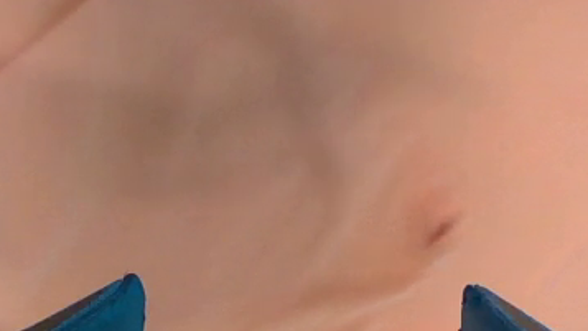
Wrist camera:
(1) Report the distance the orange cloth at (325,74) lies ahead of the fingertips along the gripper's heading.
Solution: 9.3 centimetres.
